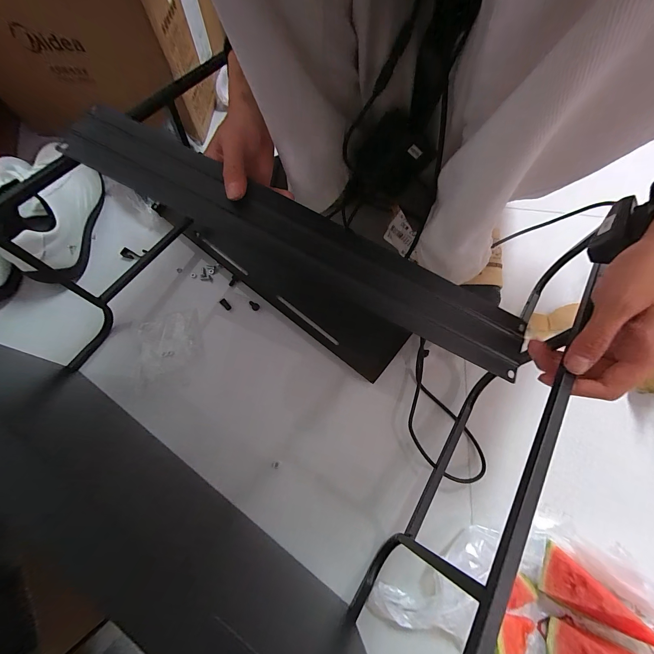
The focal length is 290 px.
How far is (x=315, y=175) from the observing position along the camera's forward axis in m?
0.361

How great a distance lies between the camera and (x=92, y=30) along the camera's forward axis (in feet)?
1.521

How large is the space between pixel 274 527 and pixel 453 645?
9.41 inches

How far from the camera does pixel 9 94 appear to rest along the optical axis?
523mm

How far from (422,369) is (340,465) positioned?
17.7 cm

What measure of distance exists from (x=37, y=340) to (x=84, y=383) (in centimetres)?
16.9

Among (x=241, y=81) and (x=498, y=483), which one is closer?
(x=241, y=81)

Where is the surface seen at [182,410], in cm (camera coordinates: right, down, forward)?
(-21.3, 12.4, 42.3)

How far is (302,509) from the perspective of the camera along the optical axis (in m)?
0.369

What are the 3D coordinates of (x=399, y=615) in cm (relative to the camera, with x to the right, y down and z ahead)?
(8.1, 32.4, 32.1)

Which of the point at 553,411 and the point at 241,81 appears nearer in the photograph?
the point at 553,411

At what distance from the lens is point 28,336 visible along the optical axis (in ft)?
1.607

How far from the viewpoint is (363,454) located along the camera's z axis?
0.396 metres

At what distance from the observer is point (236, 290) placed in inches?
18.23

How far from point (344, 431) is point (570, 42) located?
39.8cm

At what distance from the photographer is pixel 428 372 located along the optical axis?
41.5 centimetres

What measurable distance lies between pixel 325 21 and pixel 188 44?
1.431 feet

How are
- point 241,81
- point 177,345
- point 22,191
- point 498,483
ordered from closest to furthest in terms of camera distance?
point 22,191
point 241,81
point 498,483
point 177,345

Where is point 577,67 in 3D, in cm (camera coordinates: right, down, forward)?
(10.2, -10.5, 11.6)

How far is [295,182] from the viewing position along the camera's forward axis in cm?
34.3

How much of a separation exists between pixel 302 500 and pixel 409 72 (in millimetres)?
523

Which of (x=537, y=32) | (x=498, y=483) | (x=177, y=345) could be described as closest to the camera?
(x=537, y=32)

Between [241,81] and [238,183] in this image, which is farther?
[241,81]
